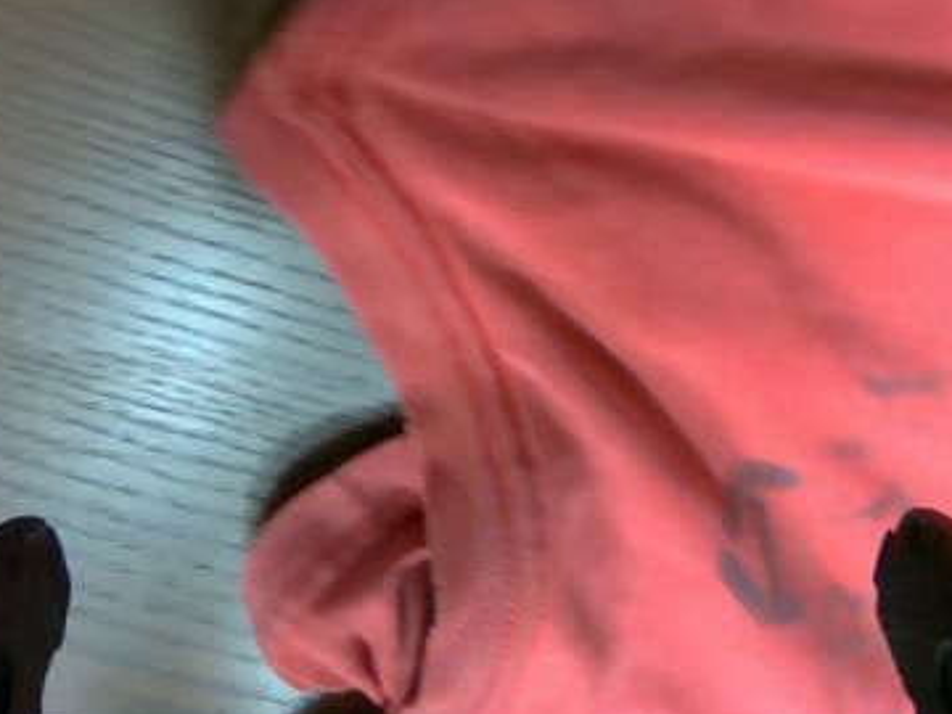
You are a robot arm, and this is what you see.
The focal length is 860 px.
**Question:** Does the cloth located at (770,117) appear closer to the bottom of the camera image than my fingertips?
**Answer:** No

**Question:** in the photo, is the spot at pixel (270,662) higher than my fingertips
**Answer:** No

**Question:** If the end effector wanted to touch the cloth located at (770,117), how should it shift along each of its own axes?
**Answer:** Right: 6.0 centimeters / up: 2.1 centimeters / forward: 9.6 centimeters

